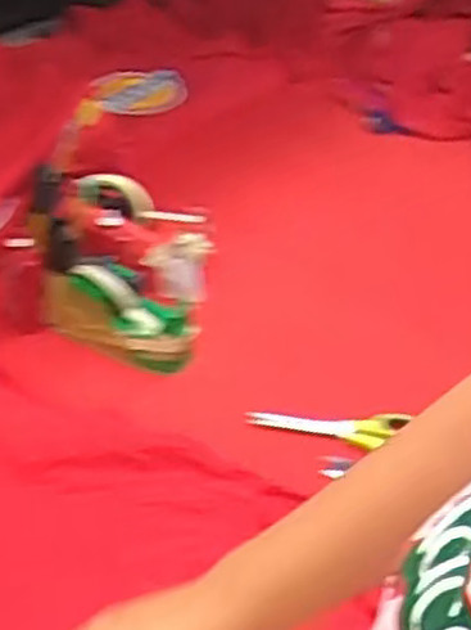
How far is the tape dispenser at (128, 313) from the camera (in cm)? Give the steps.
Endpoints: (44, 278), (193, 344)
Physical size: about 18.0 cm
Size in pixels = sqrt((193 - 44)^2 + (344 - 278)^2) = 163 px
Focal length: about 850 px
Distance from the camera = focal length * physical size / size in pixels = 850 * 18.0 / 163 = 93.9 cm
